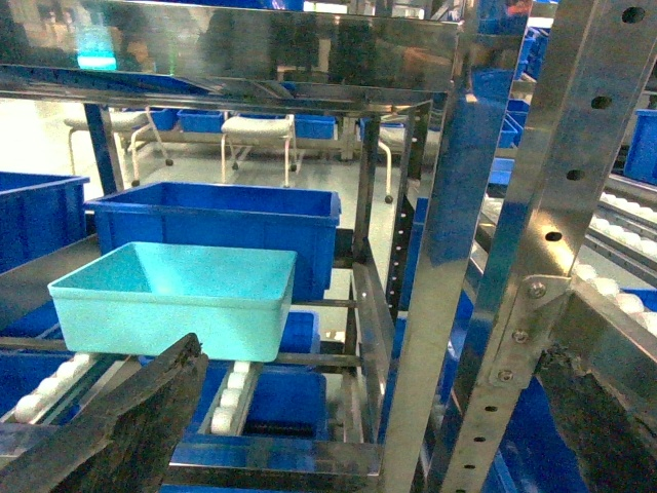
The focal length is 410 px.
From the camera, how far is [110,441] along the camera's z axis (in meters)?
0.065

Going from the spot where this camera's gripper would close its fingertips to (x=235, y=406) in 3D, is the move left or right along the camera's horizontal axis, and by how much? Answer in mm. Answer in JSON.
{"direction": "left", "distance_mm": 135}

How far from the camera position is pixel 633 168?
94.7 centimetres

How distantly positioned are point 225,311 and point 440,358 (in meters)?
0.310

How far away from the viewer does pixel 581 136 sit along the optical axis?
0.890ft

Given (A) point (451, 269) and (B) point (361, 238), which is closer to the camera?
(A) point (451, 269)

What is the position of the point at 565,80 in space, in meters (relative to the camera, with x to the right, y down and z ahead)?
(0.143, -0.109, 0.258)

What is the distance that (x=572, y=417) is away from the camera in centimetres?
8.6

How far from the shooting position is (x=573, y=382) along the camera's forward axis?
0.086 metres

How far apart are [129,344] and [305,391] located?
486 millimetres

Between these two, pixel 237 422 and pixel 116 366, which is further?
pixel 116 366

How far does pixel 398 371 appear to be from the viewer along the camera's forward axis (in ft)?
1.194

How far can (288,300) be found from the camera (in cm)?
65.8

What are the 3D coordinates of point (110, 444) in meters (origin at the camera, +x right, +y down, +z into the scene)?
(-0.036, 0.030, 0.065)

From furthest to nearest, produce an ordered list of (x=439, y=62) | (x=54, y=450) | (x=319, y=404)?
1. (x=319, y=404)
2. (x=439, y=62)
3. (x=54, y=450)

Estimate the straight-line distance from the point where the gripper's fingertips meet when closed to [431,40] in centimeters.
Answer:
19.4

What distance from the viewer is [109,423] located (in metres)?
0.068

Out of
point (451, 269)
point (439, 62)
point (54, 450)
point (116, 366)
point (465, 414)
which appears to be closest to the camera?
point (54, 450)

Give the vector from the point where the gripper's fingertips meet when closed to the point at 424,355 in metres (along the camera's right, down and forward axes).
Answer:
(0.066, 0.065, 0.253)

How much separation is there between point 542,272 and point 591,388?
0.268 metres

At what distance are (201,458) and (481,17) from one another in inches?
17.81

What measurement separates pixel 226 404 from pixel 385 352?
22.3cm

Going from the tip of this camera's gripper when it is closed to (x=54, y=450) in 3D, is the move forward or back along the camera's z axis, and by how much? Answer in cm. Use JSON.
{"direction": "back", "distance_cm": 3.8}

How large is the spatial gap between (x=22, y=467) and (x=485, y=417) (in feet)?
1.360

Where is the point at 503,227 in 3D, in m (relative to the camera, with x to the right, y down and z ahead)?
(0.133, -0.021, 0.330)

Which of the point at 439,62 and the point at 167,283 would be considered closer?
the point at 439,62

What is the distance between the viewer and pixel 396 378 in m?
0.369
